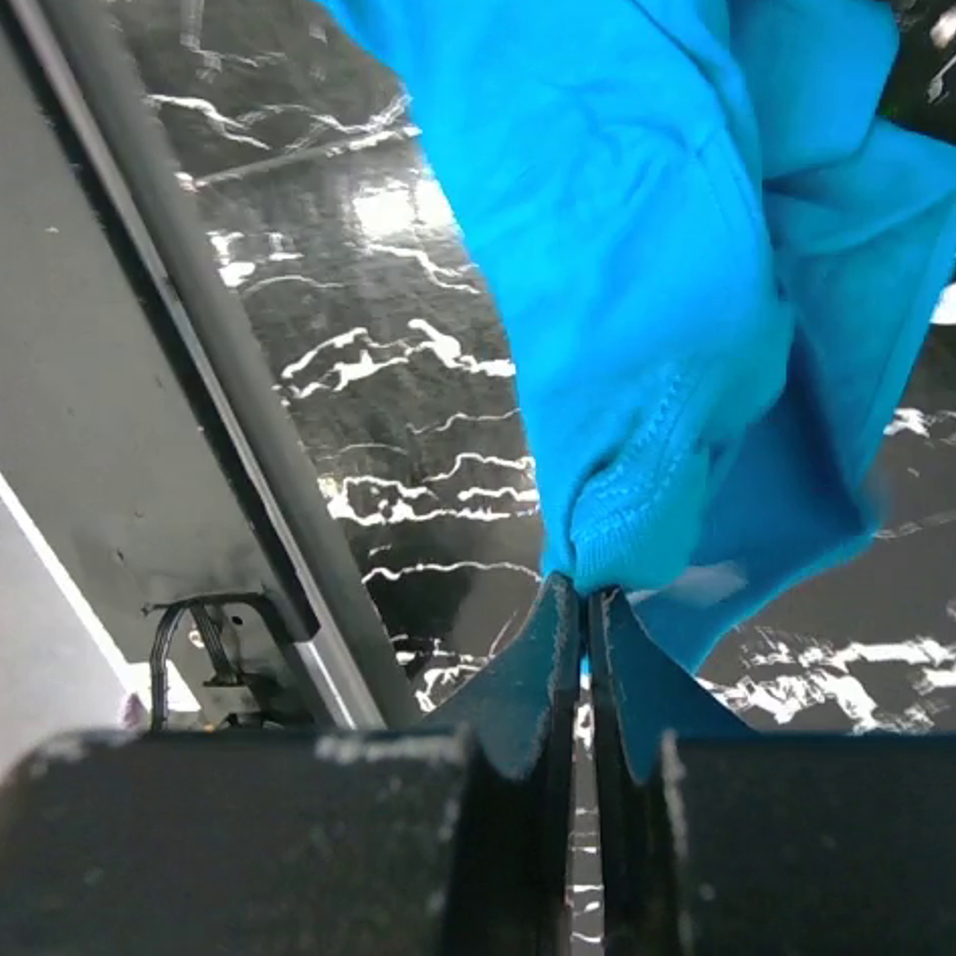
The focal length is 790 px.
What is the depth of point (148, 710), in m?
0.443
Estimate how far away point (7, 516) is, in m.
0.387
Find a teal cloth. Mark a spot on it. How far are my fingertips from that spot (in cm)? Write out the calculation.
Where the fingertips would meet: pixel (582, 582), depth ≈ 14.9 cm
Teal cloth: pixel (712, 247), depth ≈ 20.0 cm
Forward = object depth − fingertip depth = 20.0 − 14.9 = 5.1 cm
Right of the fingertips ≈ 3.2 cm
Down from the fingertips ≈ -7.8 cm
Straight-line distance = √(forward² + right² + down²) = √(5.1² + 3.2² + (-7.8)²) = 9.9 cm
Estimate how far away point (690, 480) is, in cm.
15.7
